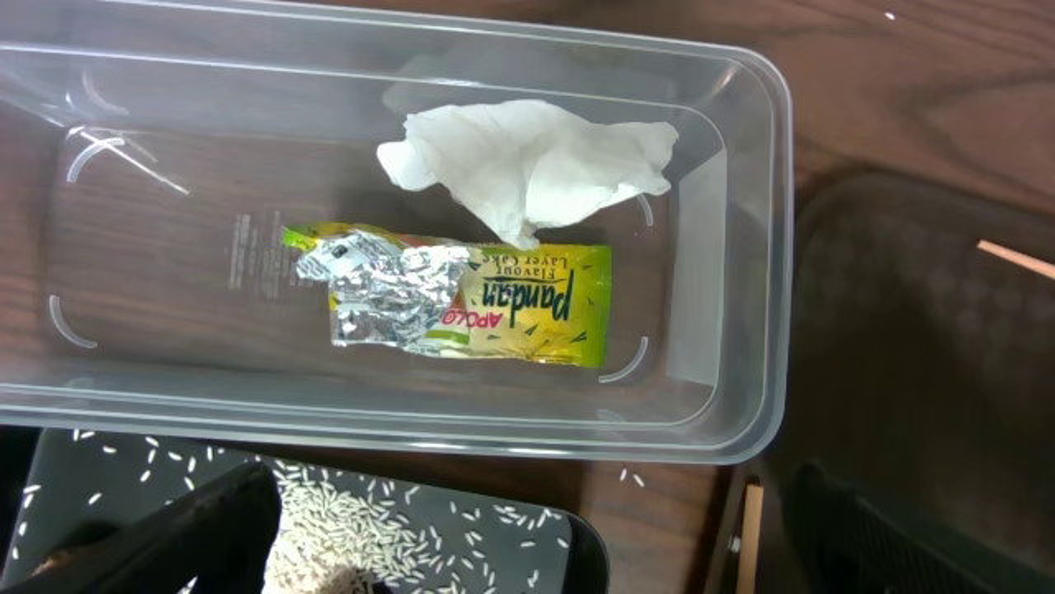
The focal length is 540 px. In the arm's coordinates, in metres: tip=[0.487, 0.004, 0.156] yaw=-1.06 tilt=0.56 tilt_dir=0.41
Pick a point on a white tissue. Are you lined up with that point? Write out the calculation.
White tissue: pixel (536, 165)
Going straight down, the gripper lands at: (514, 433)
Gap right in the image ≈ 0.009 m
Gap up in the image ≈ 0.096 m
Image right, in the arm's axes = (cos(yaw), sin(yaw)) = (cos(-1.06), sin(-1.06)) = (0.489, -0.872)
Image up, in the arm's axes = (-sin(yaw), cos(yaw)) = (0.872, 0.489)
Move = gap right × image right + gap up × image up = 0.009 × (0.489, -0.872) + 0.096 × (0.872, 0.489) = (0.088, 0.039) m
New position = tip + move = (0.487, 0.004) + (0.088, 0.039) = (0.575, 0.043) m
Length of the move = √(0.088² + 0.039²) = 0.096 m
Lined up (within 0.02 m)? 0.096 ≥ 0.02, so no
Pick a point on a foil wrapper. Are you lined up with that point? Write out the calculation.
Foil wrapper: pixel (393, 282)
Going straight down, the gripper lands at: (514, 433)
Gap right in the image ≈ -0.049 m
Gap up in the image ≈ 0.052 m
Image right, in the arm's axes = (cos(yaw), sin(yaw)) = (cos(-1.06), sin(-1.06)) = (0.489, -0.872)
Image up, in the arm's axes = (-sin(yaw), cos(yaw)) = (0.872, 0.489)
Move = gap right × image right + gap up × image up = -0.049 × (0.489, -0.872) + 0.052 × (0.872, 0.489) = (0.021, 0.068) m
New position = tip + move = (0.487, 0.004) + (0.021, 0.068) = (0.508, 0.072) m
Length of the move = √(0.021² + 0.068²) = 0.071 m
Lined up (within 0.02 m)? 0.071 ≥ 0.02, so no
